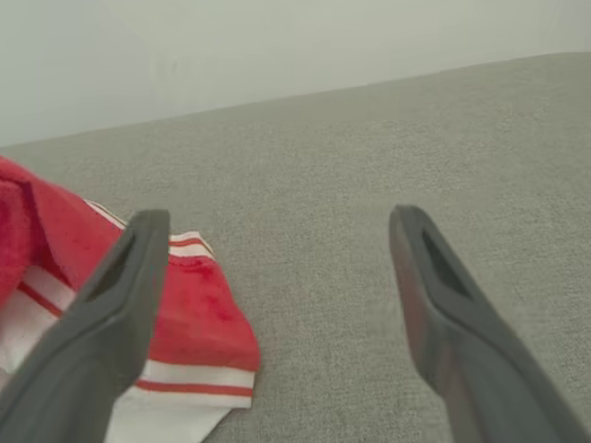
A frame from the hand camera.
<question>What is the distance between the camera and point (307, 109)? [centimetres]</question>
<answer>47.2 centimeters.</answer>
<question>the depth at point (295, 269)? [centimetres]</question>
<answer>30.1 centimeters.</answer>
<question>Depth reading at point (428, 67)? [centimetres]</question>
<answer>65.9 centimeters.</answer>
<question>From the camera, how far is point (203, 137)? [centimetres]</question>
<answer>45.4 centimeters.</answer>
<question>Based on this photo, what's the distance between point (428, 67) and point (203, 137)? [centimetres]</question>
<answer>33.3 centimeters.</answer>
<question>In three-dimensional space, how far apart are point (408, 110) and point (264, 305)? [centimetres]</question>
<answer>22.7 centimeters.</answer>
